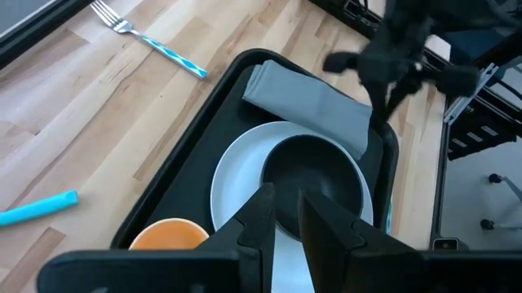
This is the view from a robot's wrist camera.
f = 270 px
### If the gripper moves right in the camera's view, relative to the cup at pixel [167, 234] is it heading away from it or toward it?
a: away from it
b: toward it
a

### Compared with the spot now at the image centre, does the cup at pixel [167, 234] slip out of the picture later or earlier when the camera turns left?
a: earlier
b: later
b

